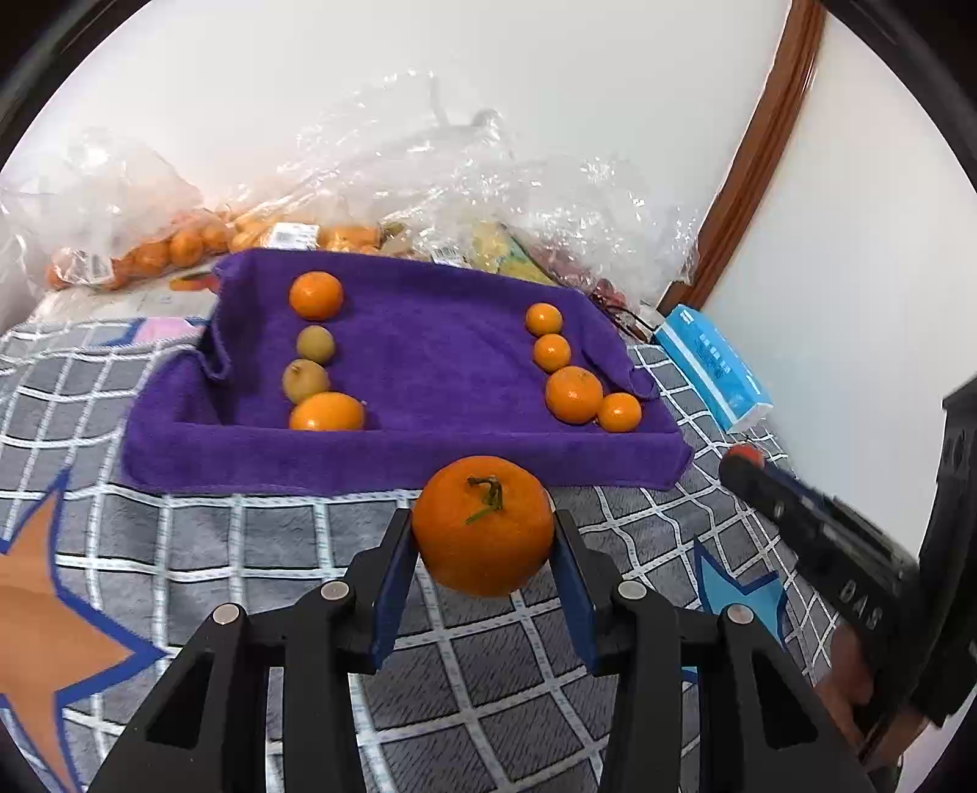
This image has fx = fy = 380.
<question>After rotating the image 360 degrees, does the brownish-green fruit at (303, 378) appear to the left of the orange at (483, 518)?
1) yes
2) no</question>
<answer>1</answer>
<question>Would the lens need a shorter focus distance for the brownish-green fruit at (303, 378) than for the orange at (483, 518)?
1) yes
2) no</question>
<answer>2</answer>
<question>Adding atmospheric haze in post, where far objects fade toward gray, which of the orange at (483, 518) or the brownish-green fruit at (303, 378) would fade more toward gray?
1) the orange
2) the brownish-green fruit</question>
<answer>2</answer>
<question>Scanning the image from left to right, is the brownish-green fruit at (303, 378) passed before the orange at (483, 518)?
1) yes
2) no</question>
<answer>1</answer>
